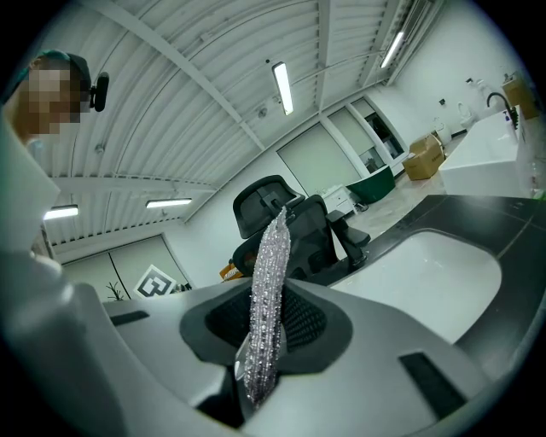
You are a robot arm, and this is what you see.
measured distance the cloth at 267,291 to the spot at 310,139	404 cm
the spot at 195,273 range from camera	363 cm
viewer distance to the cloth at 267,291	9 cm
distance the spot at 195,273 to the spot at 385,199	560 cm
